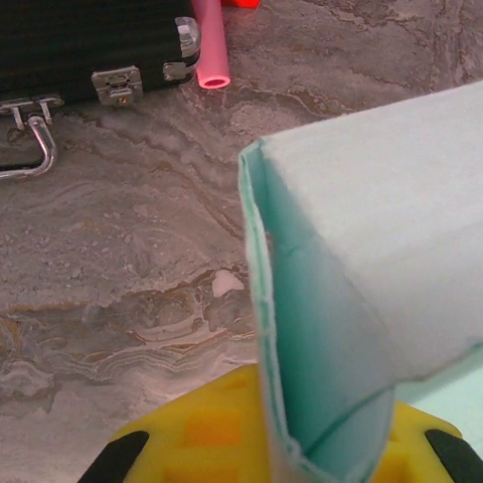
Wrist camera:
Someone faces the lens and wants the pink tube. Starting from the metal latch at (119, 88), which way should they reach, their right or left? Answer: left
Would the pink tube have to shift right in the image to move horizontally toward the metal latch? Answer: no
